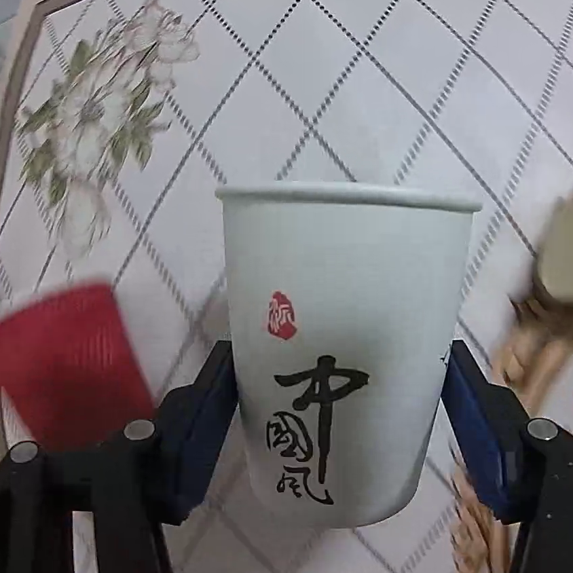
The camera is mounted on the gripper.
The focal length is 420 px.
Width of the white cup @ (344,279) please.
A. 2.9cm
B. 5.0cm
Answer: B
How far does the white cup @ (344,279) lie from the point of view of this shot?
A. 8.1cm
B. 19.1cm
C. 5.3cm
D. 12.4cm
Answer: A
